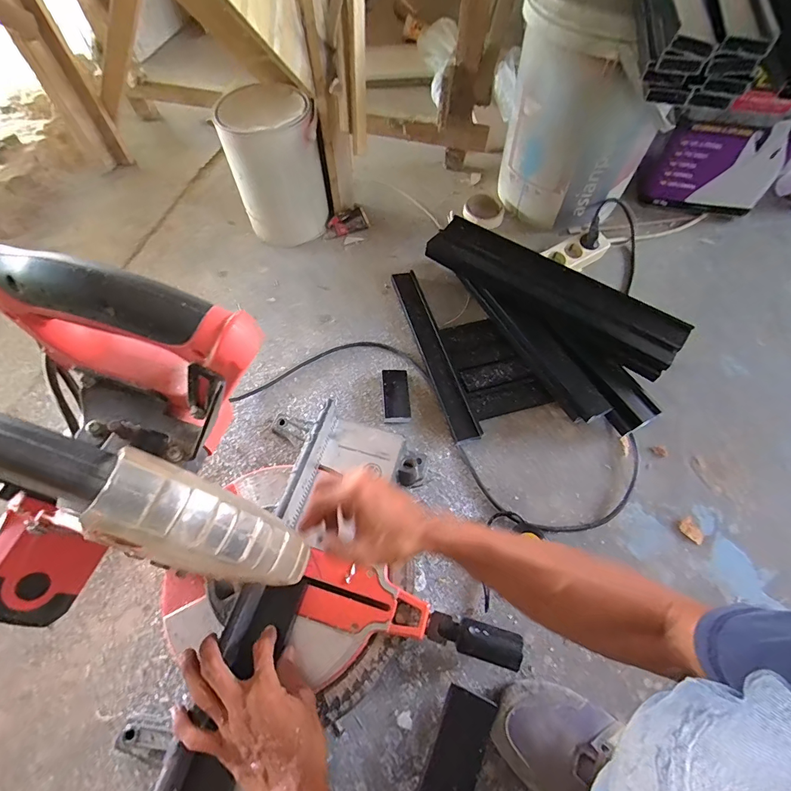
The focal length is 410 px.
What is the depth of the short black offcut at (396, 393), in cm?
70.4
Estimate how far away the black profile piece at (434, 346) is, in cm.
75.6
